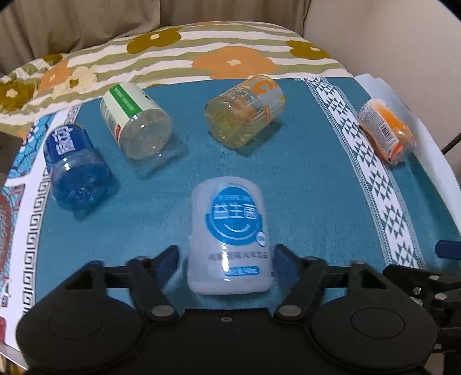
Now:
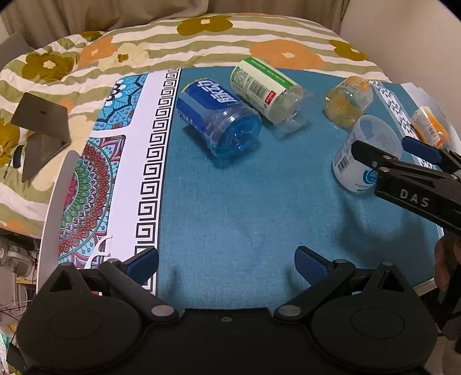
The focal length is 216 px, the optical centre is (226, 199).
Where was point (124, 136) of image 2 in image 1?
[24, 185]
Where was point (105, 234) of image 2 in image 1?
[8, 277]
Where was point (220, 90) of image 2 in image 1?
[68, 137]
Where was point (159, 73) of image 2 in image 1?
[64, 111]
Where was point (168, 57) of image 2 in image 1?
[112, 79]
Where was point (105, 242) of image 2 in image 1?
[8, 285]
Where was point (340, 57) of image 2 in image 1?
[296, 57]
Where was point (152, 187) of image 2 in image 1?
[33, 239]
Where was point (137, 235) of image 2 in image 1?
[24, 282]
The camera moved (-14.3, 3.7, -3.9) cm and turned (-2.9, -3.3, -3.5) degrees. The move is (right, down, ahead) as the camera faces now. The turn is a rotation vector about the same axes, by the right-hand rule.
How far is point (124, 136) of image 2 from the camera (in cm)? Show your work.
In image 1: (24, 185)
Lens distortion: too large to triangulate
Depth by eye ≈ 26.5 cm
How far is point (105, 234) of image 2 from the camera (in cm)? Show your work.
In image 1: (8, 277)
Lens distortion: too large to triangulate
Depth by eye ≈ 21.0 cm
